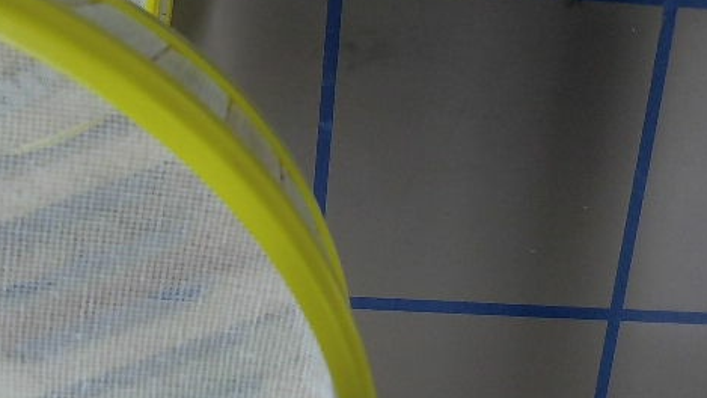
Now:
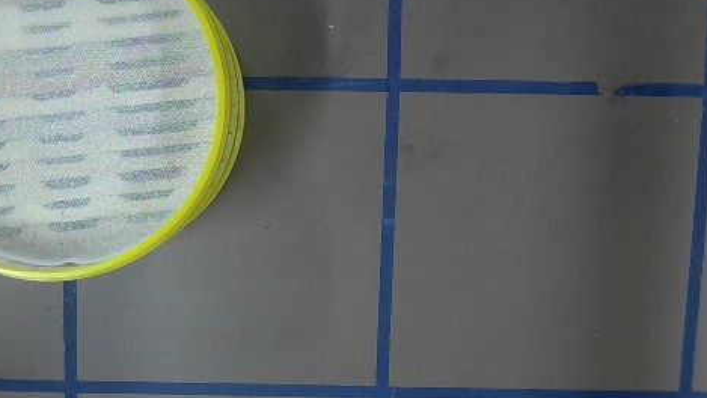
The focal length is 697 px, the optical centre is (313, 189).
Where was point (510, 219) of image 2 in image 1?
[453, 128]
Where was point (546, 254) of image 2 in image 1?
[488, 165]
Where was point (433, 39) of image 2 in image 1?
out of view
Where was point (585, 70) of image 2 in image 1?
out of view
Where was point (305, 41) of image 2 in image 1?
out of view
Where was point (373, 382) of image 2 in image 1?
hidden
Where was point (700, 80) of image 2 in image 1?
out of view
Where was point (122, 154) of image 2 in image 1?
hidden
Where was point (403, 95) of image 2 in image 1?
out of view
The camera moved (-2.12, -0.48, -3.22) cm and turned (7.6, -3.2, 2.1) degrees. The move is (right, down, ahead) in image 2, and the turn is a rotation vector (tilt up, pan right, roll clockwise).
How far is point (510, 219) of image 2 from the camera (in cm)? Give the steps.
In image 1: (453, 128)
Lens distortion: small
Without the rotation = (453, 128) rotated by (-7.6, 3.2, -2.1) degrees = (493, 215)
Parallax in x = 493 - 510 = -17 px
Pixels from centre = 493 - 313 = 180 px
Depth = (focal length * move right - pixels from centre * move ahead) / parallax = (697 * (-2.12) - 180 * (-3.22)) / (-17) = (-1477.64 - (-579.6)) / (-17) = -898.04 / (-17) = 52.8 cm
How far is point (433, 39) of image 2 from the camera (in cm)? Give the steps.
In image 1: out of view, so can't triangulate
Depth ≈ 51.5 cm
